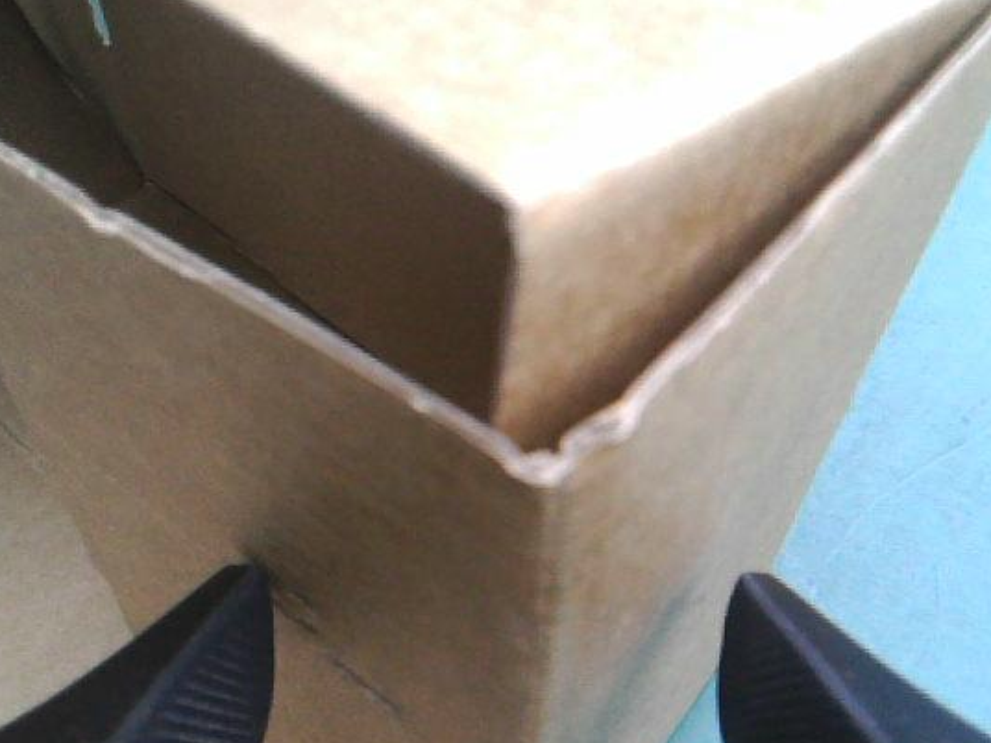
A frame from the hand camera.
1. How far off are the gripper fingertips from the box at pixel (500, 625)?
1.4 in
